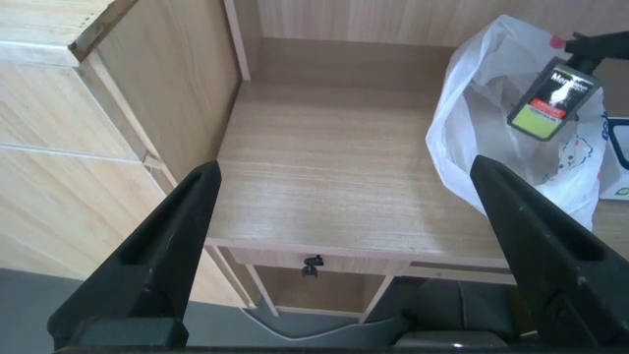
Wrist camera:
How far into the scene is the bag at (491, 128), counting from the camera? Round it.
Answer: The bag at (491, 128) has a depth from the camera of 55 centimeters.
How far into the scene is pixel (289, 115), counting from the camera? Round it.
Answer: Pixel (289, 115) has a depth from the camera of 58 centimeters.
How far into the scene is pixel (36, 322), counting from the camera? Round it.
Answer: Pixel (36, 322) has a depth from the camera of 107 centimeters.
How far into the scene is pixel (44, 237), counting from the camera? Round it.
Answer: Pixel (44, 237) has a depth from the camera of 67 centimeters.
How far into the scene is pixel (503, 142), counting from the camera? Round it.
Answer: Pixel (503, 142) has a depth from the camera of 54 centimeters.
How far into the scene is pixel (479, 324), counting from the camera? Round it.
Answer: Pixel (479, 324) has a depth from the camera of 104 centimeters.
